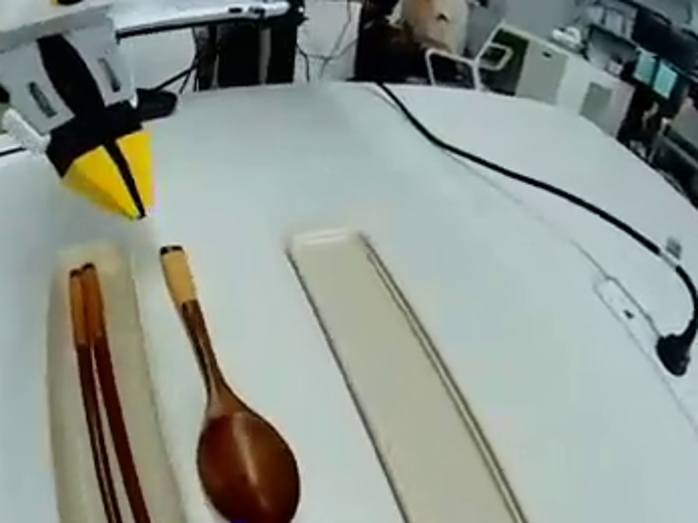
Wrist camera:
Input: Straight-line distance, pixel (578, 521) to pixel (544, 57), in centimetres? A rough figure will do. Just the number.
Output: 325
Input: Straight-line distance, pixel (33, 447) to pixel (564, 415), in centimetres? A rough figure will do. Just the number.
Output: 28
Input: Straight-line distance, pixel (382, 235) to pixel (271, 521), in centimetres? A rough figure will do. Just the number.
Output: 21
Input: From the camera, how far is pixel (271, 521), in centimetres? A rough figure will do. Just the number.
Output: 13
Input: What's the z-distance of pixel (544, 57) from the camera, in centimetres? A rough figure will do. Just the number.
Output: 261
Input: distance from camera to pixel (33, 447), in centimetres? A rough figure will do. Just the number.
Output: 14
